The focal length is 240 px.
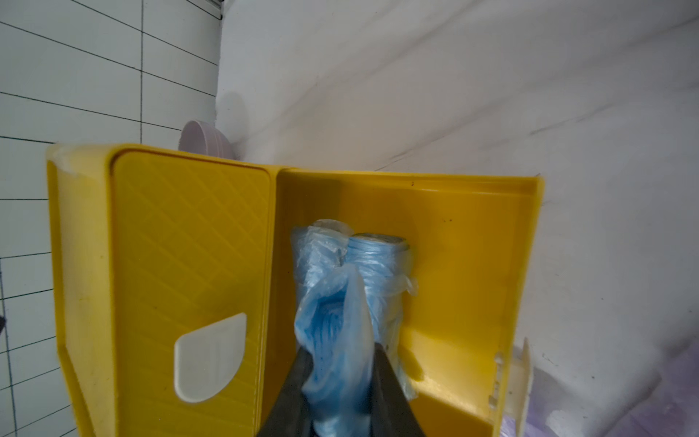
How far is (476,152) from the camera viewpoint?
0.22 metres

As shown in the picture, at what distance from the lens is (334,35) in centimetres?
30.5

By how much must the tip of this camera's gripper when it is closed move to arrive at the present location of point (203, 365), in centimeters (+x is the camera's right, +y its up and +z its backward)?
(-6.9, -1.7, -2.5)

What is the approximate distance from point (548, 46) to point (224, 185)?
0.818 feet

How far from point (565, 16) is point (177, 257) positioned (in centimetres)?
29.4

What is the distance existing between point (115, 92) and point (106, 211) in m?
0.49

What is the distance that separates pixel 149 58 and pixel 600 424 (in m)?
0.72

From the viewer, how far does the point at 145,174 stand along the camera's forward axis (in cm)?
9.6

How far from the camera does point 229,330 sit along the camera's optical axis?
129 millimetres

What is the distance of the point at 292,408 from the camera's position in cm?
6.4

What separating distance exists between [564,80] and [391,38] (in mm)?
161

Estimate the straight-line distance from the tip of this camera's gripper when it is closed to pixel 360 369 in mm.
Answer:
24

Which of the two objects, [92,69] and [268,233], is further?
[92,69]

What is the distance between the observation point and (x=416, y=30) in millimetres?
245

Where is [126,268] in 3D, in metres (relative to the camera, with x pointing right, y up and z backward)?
(-0.085, -0.018, -0.097)

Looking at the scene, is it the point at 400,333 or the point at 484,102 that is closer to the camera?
the point at 400,333

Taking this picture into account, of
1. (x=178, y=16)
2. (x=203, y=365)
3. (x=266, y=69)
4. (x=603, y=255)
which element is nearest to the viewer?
(x=203, y=365)

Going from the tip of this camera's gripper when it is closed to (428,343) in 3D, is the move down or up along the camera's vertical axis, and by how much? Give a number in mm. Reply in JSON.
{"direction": "down", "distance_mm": 31}

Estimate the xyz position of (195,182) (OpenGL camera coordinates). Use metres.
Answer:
(-0.067, 0.015, -0.111)

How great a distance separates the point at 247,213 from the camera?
13.5 centimetres

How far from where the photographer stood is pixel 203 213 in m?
0.12

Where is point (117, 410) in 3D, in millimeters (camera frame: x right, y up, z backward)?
(-94, -75, -102)

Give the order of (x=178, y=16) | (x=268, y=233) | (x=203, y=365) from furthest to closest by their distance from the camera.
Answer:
(x=178, y=16) → (x=268, y=233) → (x=203, y=365)

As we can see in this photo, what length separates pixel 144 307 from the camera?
10.4cm

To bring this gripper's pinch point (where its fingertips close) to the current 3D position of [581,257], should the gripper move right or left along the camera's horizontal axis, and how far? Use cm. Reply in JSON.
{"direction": "right", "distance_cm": 17.4}

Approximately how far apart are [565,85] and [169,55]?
1.958ft
